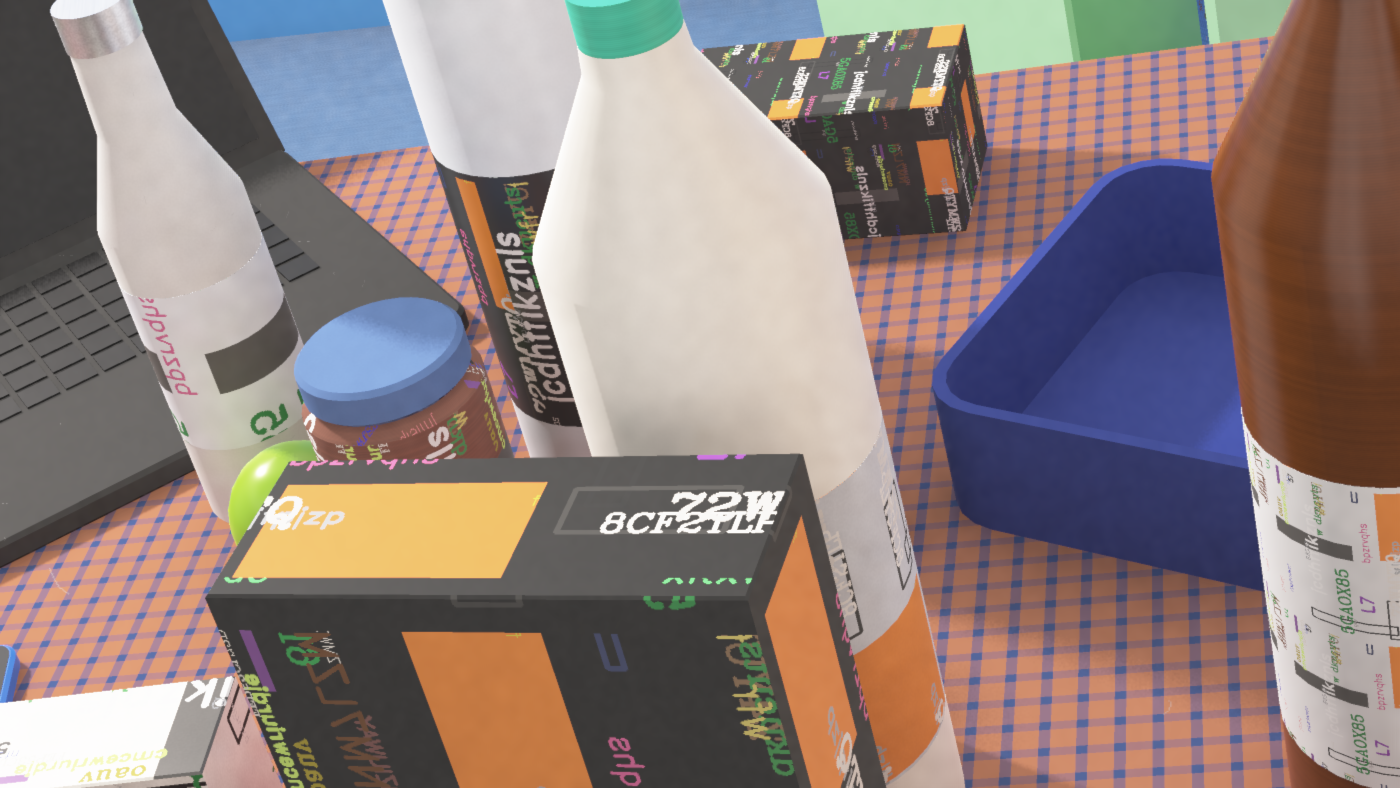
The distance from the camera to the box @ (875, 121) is 1132 mm.
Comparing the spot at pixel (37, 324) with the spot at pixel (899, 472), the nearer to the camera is the spot at pixel (899, 472).
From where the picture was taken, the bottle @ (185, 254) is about 1018 mm away.
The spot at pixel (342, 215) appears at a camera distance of 1270 mm.
